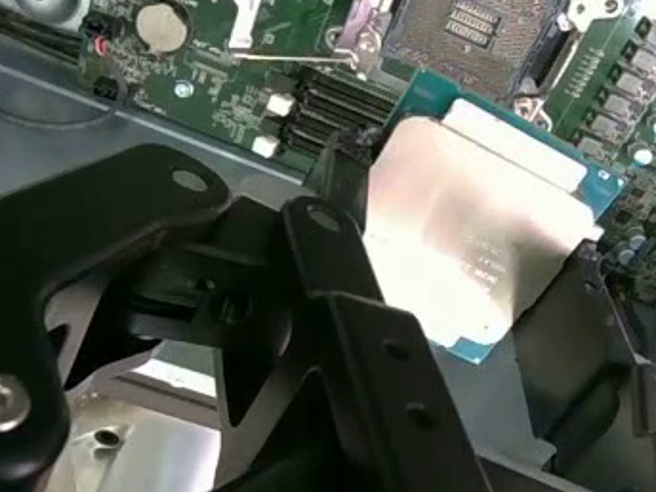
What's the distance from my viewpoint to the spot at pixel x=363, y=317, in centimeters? about 9.0cm
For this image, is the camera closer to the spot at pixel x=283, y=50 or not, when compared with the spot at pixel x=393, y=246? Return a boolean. false
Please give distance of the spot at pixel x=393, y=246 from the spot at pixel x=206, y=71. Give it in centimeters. about 20.3cm
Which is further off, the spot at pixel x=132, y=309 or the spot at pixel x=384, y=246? the spot at pixel x=384, y=246
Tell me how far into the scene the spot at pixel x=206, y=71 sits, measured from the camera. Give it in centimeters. about 32.5cm
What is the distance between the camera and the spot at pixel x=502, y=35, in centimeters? about 29.9cm
